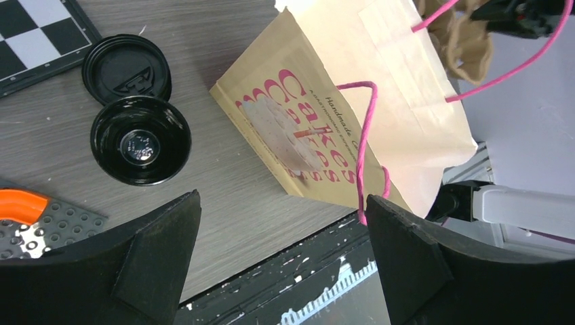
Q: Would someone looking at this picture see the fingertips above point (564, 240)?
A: yes
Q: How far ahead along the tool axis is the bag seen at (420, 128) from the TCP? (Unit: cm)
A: 14.6
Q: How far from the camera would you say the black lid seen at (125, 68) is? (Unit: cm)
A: 34.8
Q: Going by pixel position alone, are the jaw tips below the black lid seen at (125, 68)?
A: yes
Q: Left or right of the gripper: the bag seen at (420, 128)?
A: right
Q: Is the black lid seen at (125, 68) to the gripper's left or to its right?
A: left
